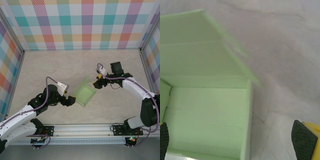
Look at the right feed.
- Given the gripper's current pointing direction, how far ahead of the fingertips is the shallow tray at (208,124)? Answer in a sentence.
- I'd say 12.1 cm.
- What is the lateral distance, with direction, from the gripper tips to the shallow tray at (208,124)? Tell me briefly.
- From here, 3.1 cm to the left.
